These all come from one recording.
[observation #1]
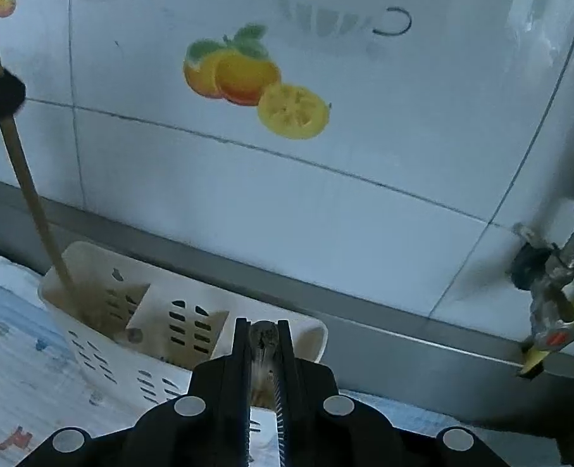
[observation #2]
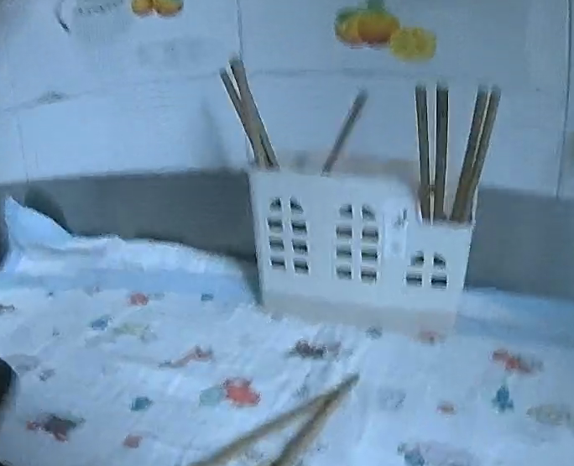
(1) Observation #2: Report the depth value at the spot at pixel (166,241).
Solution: approximately 0.605 m
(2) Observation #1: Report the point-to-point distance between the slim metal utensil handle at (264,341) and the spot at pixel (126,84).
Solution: approximately 0.216 m
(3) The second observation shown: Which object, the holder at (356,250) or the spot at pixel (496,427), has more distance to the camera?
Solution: the holder at (356,250)
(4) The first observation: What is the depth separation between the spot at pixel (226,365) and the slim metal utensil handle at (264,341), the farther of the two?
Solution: approximately 0.024 m
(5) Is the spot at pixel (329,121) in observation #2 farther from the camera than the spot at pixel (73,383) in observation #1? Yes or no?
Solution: yes
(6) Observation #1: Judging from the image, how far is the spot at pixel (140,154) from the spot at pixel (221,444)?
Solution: approximately 0.257 m
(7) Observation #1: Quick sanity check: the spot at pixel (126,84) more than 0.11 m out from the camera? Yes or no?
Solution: yes
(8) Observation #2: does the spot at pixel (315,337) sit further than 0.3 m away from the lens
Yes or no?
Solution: yes
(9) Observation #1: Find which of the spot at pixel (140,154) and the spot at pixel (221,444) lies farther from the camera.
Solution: the spot at pixel (140,154)
